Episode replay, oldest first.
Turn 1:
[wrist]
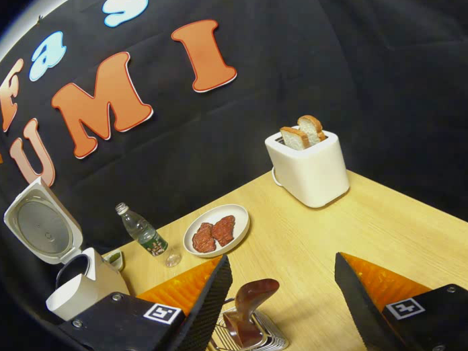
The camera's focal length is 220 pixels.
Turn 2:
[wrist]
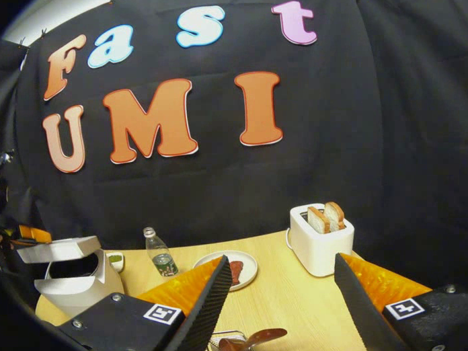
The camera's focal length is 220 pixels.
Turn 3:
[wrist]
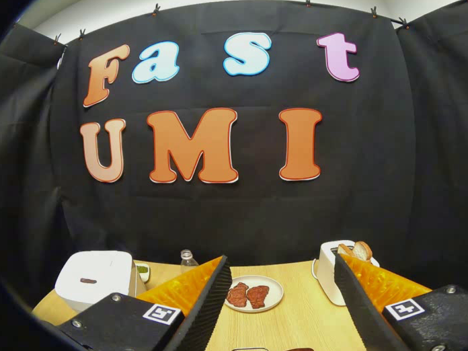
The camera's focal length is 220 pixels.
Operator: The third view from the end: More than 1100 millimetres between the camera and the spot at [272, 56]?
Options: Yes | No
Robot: No
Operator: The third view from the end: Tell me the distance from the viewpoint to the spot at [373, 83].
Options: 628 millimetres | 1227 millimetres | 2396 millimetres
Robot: 628 millimetres
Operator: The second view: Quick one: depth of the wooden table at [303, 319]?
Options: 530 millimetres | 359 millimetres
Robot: 359 millimetres
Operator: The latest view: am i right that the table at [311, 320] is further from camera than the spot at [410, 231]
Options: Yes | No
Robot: No
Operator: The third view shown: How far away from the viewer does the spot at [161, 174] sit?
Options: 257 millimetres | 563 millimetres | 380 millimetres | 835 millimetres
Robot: 835 millimetres
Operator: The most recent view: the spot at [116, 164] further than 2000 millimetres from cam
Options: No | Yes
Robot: No
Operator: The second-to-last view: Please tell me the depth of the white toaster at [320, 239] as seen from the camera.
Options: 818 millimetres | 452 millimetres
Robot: 452 millimetres
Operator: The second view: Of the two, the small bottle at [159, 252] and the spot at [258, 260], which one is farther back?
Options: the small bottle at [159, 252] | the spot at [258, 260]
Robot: the spot at [258, 260]
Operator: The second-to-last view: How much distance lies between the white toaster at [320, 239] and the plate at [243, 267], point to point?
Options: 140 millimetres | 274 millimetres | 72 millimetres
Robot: 274 millimetres
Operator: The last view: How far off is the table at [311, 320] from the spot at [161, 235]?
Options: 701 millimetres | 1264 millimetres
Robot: 701 millimetres
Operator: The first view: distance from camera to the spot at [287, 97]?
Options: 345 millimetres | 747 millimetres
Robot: 747 millimetres
